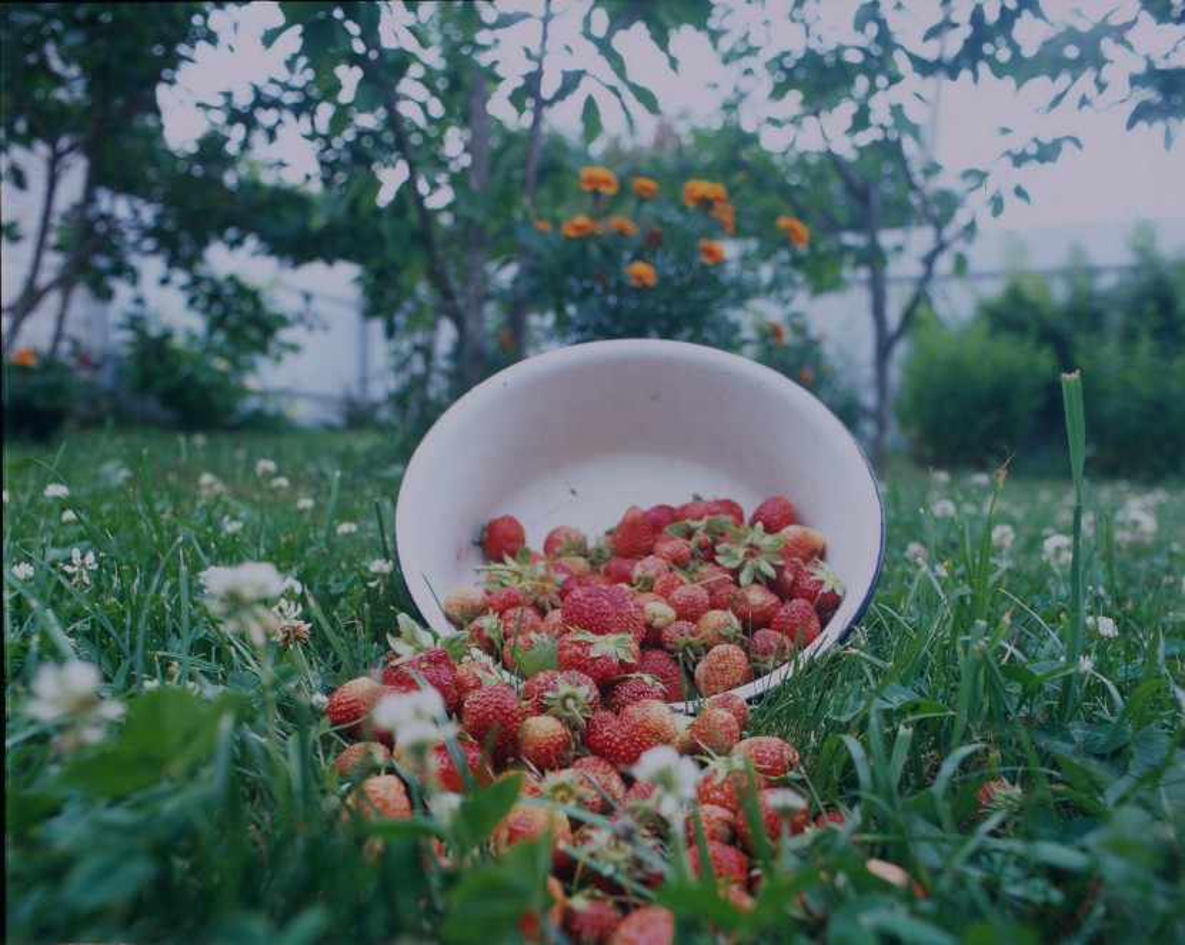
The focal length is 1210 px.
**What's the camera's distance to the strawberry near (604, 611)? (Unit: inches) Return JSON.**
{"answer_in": 22.4}

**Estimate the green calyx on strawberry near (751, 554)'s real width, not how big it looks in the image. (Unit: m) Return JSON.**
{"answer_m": 0.036}

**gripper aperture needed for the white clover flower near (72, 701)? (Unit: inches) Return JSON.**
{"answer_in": 0.8}

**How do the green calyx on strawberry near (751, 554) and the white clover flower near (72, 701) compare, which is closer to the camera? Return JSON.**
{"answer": "white clover flower"}

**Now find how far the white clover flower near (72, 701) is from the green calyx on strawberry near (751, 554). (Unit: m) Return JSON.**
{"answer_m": 0.375}

